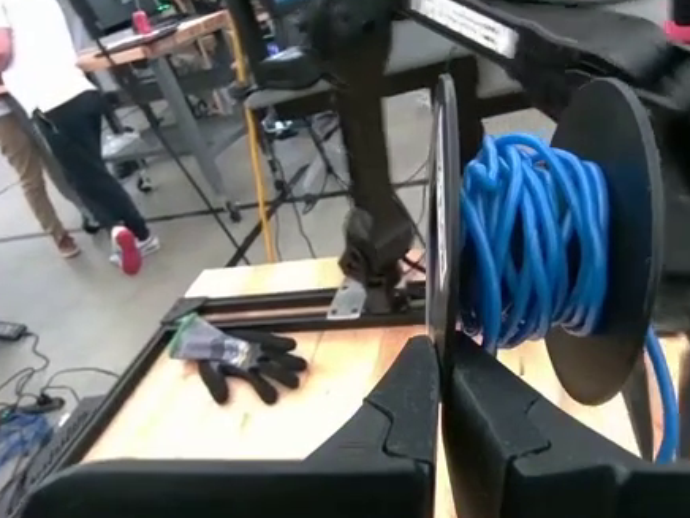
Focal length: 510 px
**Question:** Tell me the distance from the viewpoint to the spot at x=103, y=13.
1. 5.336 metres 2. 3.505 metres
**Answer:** 2.

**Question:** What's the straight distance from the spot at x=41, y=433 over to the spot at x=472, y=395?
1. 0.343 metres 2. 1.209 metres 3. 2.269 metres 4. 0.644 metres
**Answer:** 3.

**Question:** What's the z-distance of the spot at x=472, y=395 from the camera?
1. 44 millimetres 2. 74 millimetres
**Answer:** 2.

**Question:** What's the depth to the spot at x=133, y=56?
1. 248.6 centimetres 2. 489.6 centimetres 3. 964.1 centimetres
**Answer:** 1.

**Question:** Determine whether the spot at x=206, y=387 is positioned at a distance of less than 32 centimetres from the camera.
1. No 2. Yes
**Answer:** 1.

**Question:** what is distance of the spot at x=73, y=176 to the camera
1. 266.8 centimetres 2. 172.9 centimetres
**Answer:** 1.

